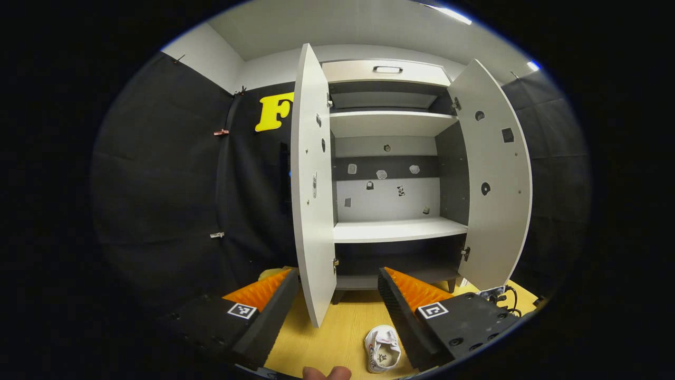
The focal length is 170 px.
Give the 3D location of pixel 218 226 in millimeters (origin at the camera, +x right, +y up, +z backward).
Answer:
(-715, -240, -812)

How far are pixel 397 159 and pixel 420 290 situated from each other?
0.717 metres

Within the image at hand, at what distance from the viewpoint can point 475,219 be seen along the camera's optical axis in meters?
0.390

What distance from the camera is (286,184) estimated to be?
932mm

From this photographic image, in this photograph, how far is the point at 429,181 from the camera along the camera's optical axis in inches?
28.13

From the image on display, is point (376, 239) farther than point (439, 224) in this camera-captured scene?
No

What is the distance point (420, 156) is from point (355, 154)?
0.312 meters

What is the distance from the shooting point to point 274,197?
93.1cm

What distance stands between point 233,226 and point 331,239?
2.443ft

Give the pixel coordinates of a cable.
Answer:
(516, 298)

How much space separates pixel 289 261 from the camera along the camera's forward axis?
0.949 meters

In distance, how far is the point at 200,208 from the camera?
693 millimetres

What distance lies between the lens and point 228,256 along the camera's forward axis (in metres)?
0.832

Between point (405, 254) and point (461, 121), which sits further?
point (405, 254)

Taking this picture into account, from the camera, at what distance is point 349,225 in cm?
66.4

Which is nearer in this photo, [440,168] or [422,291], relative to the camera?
[422,291]

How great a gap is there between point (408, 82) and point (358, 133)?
1.130 ft

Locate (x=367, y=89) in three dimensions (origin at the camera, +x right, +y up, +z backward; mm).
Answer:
(120, 464, -552)
